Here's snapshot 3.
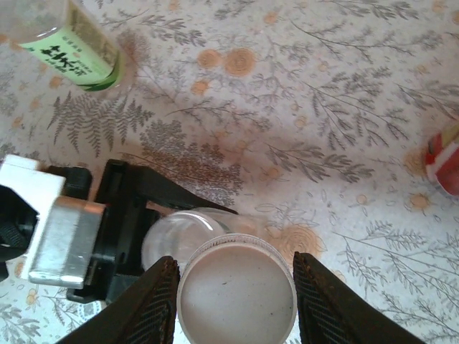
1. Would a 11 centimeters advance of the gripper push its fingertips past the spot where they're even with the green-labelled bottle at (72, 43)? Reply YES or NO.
NO
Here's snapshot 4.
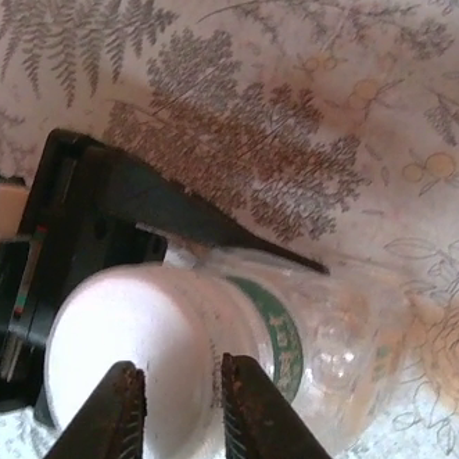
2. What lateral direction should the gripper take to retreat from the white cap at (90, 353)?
right
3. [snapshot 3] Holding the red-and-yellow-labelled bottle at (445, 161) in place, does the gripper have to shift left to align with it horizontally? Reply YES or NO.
NO
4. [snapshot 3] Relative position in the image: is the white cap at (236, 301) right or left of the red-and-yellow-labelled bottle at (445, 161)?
left
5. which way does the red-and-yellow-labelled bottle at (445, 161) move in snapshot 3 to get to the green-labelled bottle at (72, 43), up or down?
up
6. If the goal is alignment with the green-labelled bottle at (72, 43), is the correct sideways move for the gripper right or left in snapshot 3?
left
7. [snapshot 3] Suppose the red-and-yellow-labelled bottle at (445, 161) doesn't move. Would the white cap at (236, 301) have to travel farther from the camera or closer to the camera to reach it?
farther
